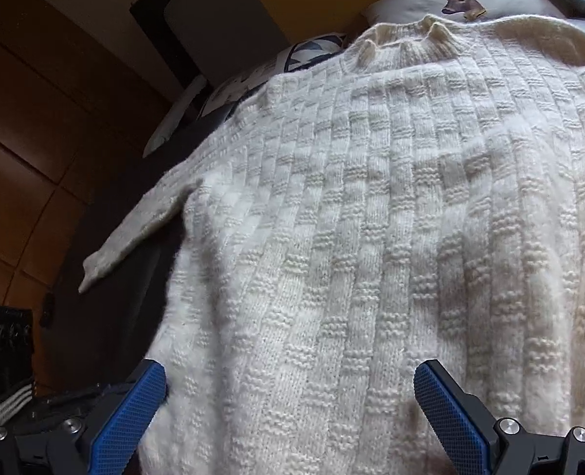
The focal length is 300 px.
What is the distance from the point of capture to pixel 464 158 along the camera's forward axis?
153 mm

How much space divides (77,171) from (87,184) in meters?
0.078

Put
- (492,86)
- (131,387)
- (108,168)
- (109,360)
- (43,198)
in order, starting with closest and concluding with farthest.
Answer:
(131,387), (492,86), (109,360), (43,198), (108,168)

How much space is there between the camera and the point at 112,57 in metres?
1.082

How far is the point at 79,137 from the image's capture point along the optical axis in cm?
98.3

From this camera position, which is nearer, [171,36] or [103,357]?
[103,357]

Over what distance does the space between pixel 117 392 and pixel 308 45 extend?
0.865m

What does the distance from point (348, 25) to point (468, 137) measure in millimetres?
812

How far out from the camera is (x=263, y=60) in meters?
0.906

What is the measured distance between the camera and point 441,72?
0.660 feet

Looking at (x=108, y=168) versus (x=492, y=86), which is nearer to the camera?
(x=492, y=86)

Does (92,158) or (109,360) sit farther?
(92,158)

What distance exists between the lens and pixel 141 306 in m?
0.317

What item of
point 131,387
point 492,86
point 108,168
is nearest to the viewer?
point 131,387

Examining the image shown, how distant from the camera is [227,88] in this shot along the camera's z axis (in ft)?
2.864

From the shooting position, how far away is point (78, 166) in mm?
986

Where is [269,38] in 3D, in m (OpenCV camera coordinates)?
(-0.071, -0.664, 0.835)

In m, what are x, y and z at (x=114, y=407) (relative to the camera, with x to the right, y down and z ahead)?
(-0.054, 0.049, 0.068)

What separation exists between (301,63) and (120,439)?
777 millimetres

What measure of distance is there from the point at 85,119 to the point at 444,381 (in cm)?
143.4

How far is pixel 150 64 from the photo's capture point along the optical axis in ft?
3.977

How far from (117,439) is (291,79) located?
0.371 m

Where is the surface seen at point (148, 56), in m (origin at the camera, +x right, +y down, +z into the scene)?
(-0.695, -0.920, 1.171)
